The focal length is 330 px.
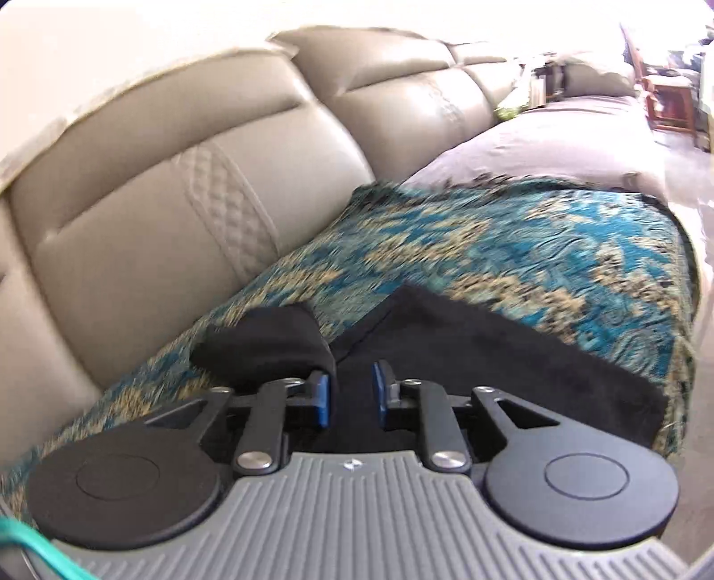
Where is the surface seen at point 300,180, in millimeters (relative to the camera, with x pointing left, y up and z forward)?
(90, 177, 554)

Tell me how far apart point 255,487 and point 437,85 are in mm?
1025

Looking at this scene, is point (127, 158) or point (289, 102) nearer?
point (127, 158)

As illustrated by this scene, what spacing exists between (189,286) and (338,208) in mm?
296

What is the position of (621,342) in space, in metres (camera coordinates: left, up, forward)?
(-0.170, -0.037, 0.158)

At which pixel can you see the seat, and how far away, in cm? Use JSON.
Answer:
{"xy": [534, 240], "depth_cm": 27.1}

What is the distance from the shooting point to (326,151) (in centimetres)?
59.8

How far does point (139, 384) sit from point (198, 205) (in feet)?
0.916

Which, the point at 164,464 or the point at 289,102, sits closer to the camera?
the point at 164,464

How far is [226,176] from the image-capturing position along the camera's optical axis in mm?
484

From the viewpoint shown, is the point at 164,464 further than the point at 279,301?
No

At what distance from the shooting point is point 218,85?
0.508 metres

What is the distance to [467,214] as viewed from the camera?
36.6 cm

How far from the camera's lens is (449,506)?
0.044 meters

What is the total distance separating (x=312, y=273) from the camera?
359 millimetres

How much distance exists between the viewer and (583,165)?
41.3 centimetres

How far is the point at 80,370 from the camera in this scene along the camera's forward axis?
0.356 m

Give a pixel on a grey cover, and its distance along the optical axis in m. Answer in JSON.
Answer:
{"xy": [558, 133], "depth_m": 0.568}

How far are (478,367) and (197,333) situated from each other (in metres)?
0.304

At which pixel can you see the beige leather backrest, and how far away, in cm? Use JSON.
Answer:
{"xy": [179, 200], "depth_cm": 44.2}
